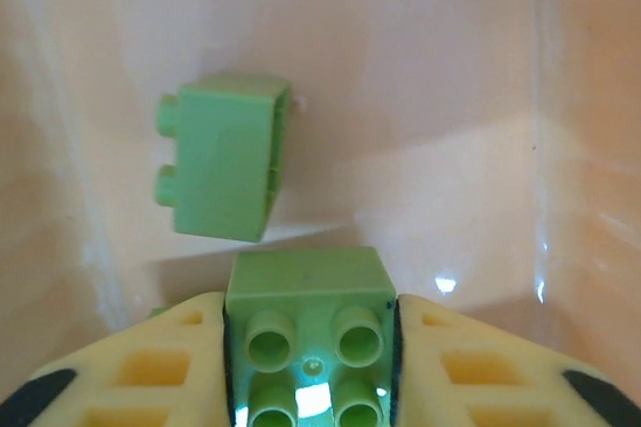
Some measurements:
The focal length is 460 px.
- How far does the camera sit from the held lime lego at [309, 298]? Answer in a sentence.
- In camera coordinates, the held lime lego at [309, 298] has a depth of 8.3 centimeters.
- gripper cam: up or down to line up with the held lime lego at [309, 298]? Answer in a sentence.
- Aiming the end effector at the held lime lego at [309, 298] requires, in the camera image, a move up.
